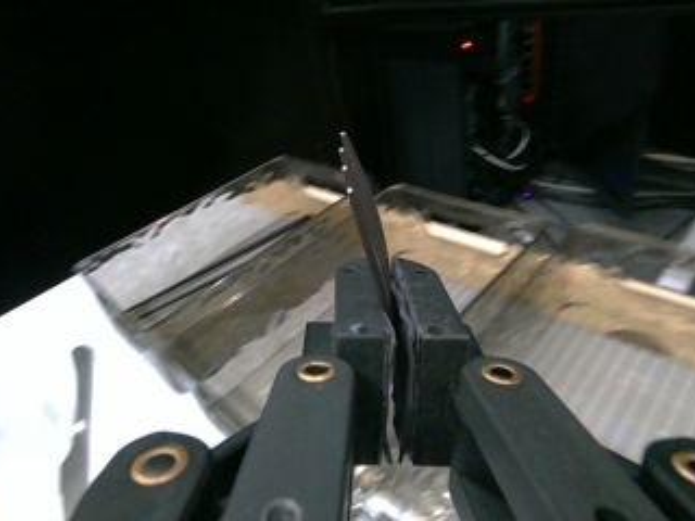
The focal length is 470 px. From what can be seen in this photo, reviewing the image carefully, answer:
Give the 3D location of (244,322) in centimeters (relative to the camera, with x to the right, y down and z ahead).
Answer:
(-8.1, 4.9, 36.9)

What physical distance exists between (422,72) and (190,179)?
73.6 cm

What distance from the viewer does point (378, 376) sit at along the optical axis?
7.4 cm

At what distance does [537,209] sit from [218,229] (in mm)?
1488

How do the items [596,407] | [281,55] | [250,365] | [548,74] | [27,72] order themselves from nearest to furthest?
[596,407], [250,365], [27,72], [281,55], [548,74]

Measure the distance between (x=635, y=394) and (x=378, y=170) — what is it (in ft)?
4.62

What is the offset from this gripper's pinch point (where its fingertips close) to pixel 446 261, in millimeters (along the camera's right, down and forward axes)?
(88, -6, 339)

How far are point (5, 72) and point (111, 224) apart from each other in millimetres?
363

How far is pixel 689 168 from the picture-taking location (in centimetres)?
178.5

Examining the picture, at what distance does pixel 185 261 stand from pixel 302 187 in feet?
0.53

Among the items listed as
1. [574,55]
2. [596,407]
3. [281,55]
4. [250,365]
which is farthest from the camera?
[574,55]

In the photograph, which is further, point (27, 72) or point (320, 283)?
point (27, 72)

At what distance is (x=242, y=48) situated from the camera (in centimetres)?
121.1

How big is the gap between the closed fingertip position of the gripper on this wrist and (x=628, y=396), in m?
0.29

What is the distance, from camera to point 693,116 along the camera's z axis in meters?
1.94

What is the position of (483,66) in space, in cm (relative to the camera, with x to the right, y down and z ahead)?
(44.8, -64.4, 157.2)

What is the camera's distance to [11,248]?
935 millimetres

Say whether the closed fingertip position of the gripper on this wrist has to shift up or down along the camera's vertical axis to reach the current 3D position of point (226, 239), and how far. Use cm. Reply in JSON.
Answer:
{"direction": "up", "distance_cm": 3.1}

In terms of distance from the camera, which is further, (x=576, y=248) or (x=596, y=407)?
(x=576, y=248)

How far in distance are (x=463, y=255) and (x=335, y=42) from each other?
120.4 centimetres

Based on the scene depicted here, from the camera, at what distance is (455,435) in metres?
0.07

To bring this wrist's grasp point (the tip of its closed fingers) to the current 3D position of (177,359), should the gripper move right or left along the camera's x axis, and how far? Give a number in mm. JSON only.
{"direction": "left", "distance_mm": 124}

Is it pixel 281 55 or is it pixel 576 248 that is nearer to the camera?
pixel 576 248

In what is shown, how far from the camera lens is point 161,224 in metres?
0.49

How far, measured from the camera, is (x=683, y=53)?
1.84 meters

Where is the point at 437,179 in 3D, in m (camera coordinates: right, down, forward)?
(0.298, -0.271, 1.580)

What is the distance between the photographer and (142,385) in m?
0.41
